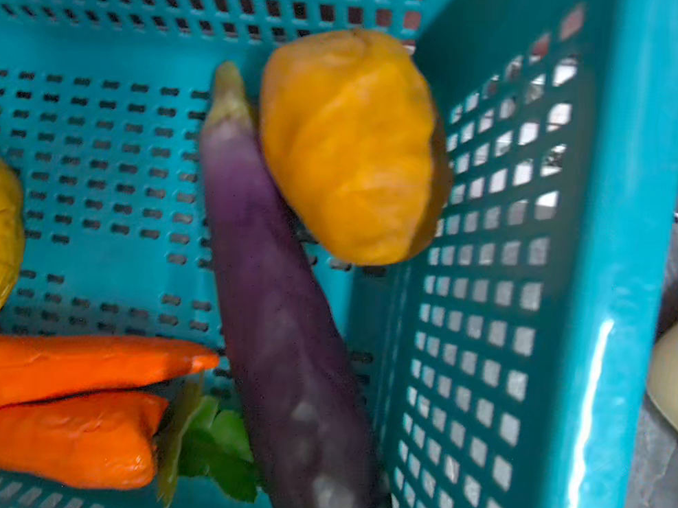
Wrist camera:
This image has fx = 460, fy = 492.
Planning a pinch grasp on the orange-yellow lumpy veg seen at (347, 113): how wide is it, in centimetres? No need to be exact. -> 6 centimetres
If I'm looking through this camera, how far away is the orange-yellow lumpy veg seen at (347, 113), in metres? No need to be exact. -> 0.15 metres
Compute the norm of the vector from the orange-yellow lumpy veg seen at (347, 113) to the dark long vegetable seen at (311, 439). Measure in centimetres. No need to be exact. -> 10 centimetres
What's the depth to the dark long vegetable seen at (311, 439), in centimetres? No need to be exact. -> 16 centimetres
